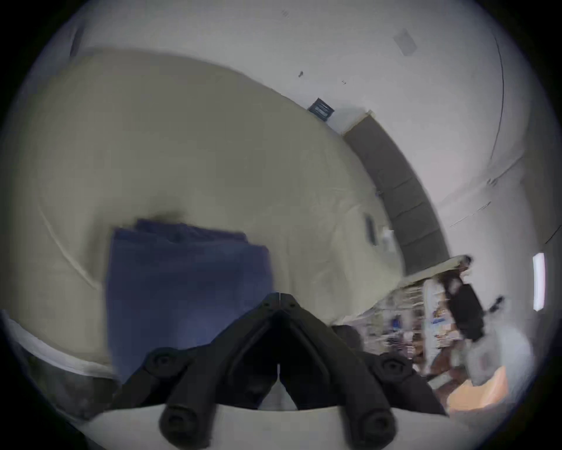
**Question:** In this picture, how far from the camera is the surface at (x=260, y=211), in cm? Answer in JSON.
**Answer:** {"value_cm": 28.4}

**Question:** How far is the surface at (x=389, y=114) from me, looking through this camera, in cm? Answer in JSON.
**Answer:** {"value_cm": 100.5}

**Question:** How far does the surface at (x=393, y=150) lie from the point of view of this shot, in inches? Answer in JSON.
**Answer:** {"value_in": 32.2}

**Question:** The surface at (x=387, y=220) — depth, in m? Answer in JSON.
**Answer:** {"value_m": 0.793}

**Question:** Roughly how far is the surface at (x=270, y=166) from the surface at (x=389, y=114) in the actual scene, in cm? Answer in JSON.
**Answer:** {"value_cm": 140.0}

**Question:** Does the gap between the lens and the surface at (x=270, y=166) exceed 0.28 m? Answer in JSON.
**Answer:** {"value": true}

